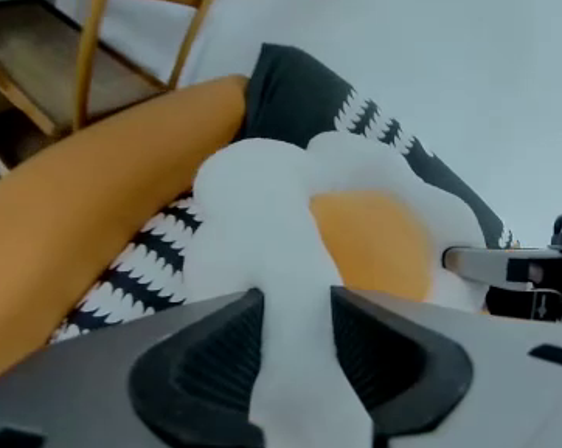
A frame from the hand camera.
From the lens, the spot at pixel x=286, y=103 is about 41 centimetres away.
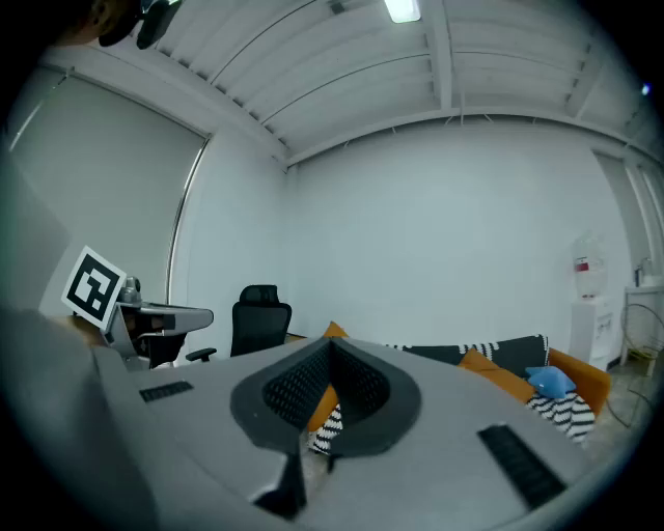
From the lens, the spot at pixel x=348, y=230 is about 141 centimetres away.
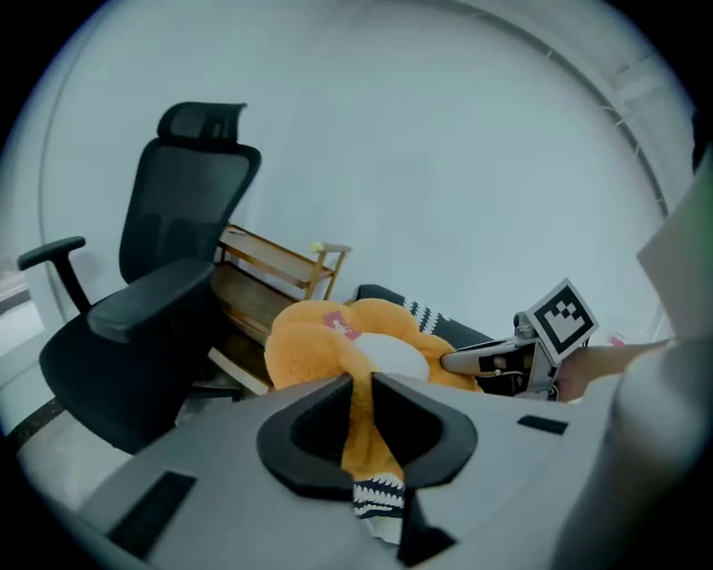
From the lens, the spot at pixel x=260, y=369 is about 69 centimetres away.
